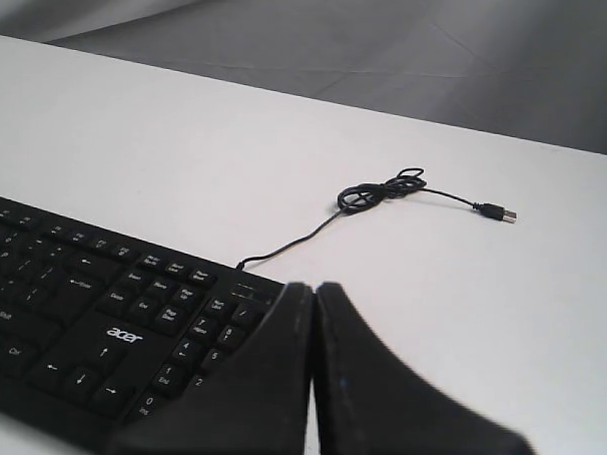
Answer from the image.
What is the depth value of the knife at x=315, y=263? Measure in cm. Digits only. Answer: no knife visible
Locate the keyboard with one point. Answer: x=97, y=316
